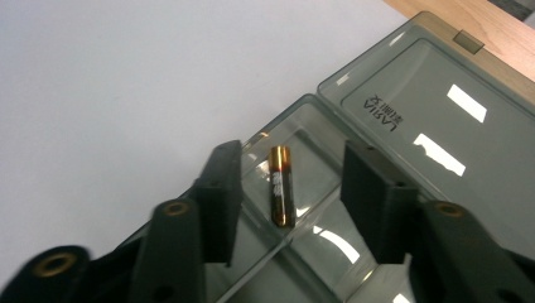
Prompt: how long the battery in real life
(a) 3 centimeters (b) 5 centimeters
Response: (b)

